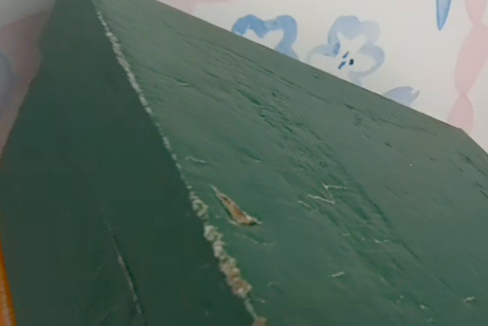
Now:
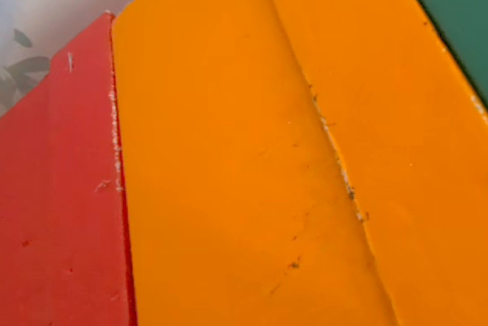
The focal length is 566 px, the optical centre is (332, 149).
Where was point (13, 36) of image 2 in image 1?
out of view
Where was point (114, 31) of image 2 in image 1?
out of view
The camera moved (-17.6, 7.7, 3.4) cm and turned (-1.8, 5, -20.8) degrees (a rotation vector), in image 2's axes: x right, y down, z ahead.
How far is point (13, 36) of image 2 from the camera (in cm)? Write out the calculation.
In image 1: out of view, so can't triangulate
Depth by eye ~ 32.9 cm
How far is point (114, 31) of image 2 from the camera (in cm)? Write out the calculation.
In image 1: out of view, so can't triangulate
Depth by eye ~ 25.3 cm
